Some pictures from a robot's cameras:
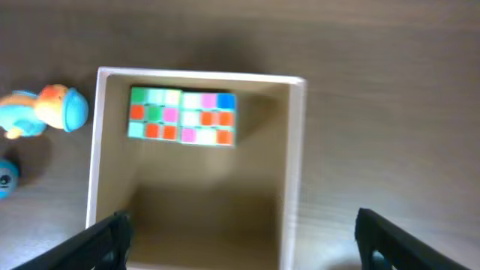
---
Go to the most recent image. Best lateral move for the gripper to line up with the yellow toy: left.
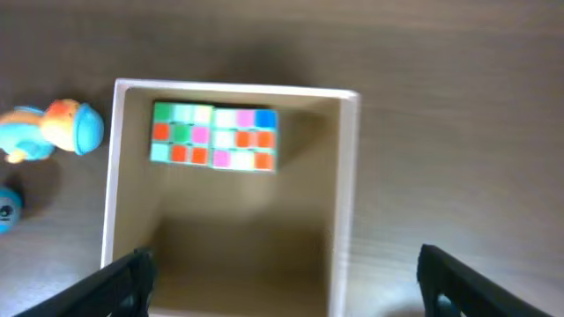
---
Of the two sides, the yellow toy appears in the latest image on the left.
